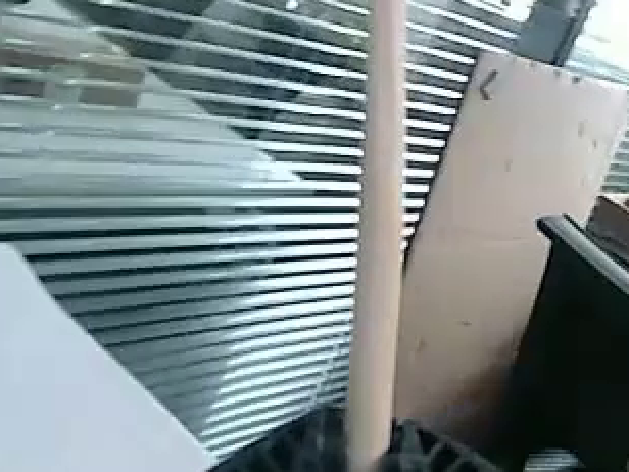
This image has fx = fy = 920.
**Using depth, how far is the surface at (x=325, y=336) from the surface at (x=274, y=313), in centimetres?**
11.1 cm

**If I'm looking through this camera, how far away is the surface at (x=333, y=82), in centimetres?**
101.5 cm

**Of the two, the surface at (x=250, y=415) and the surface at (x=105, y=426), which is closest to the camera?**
the surface at (x=105, y=426)

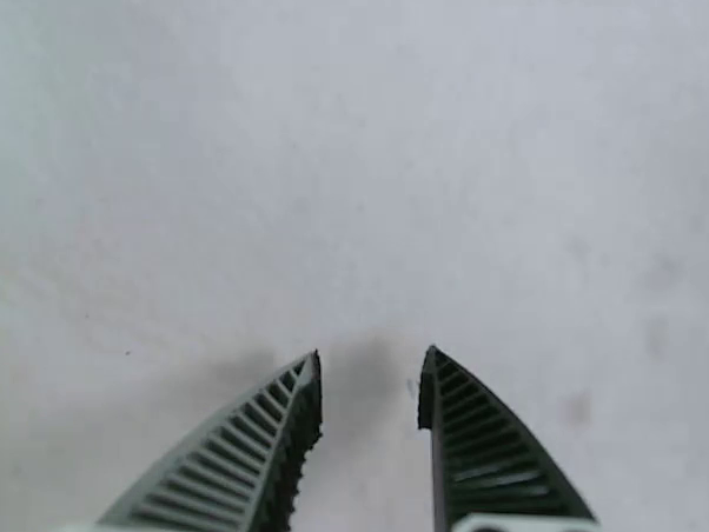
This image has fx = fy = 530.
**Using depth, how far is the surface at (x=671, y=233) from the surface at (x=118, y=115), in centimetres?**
14.6 cm

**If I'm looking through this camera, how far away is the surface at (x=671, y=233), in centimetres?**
14.0 cm

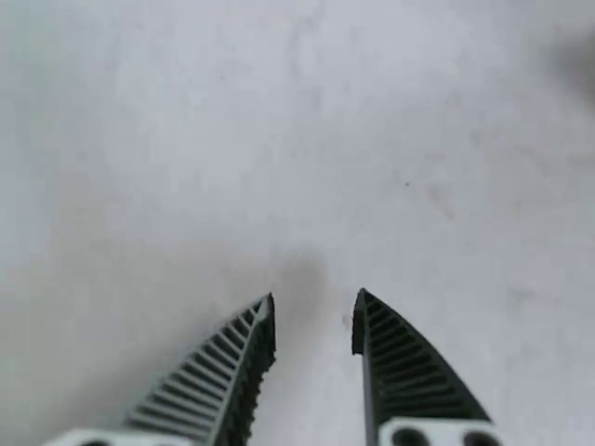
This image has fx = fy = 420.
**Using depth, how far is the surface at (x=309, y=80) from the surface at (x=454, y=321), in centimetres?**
10.6 cm

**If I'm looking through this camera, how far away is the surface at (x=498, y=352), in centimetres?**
14.9 cm

